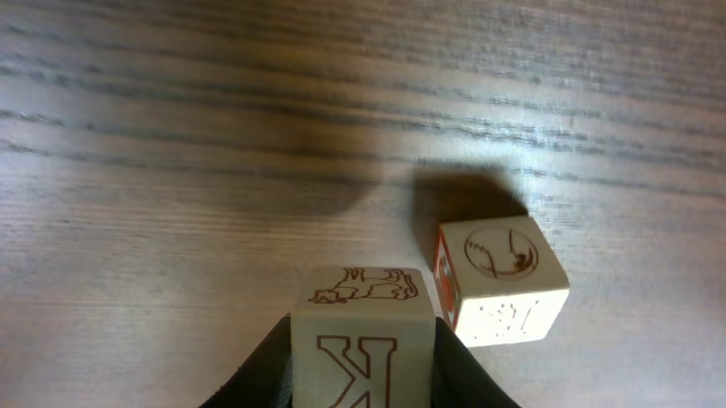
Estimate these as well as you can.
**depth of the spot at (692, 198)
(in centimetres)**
Roughly 12.1 cm.

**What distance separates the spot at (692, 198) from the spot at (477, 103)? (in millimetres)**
Roughly 89 mm.

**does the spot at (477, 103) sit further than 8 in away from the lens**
Nope.

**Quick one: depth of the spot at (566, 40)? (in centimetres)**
Roughly 8.3 cm.

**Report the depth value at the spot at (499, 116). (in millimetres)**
Roughly 95 mm.

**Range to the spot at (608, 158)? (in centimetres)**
Roughly 10.7 cm.

